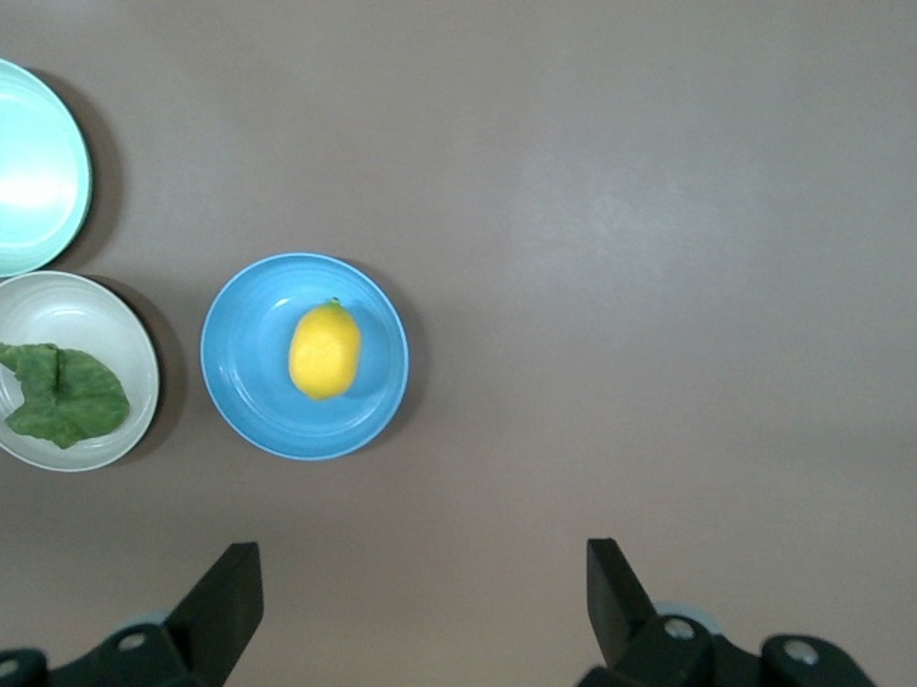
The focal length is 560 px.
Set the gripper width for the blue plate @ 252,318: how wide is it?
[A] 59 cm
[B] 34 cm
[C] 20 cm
[C]
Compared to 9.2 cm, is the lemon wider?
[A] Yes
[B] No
[B]
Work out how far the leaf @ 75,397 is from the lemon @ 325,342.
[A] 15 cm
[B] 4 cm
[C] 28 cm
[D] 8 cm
[C]
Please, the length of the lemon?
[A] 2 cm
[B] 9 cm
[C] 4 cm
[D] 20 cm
[B]
